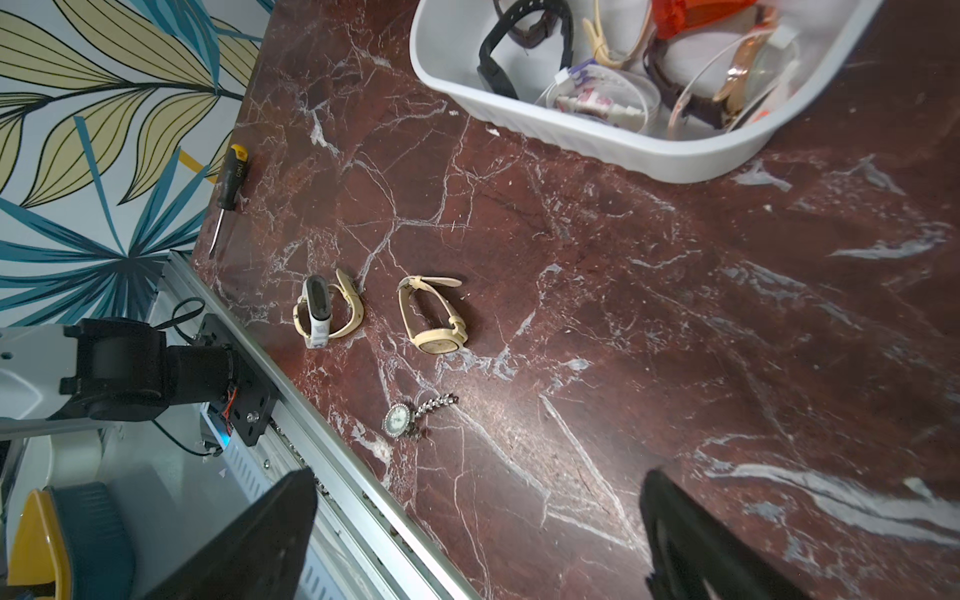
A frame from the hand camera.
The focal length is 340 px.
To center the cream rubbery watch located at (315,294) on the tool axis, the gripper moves 0.149 m to the left and 0.053 m down.
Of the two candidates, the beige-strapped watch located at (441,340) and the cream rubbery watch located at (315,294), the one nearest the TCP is the beige-strapped watch.
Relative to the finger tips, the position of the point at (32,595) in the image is lower.
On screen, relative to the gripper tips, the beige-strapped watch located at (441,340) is higher.
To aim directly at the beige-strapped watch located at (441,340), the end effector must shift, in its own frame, down.
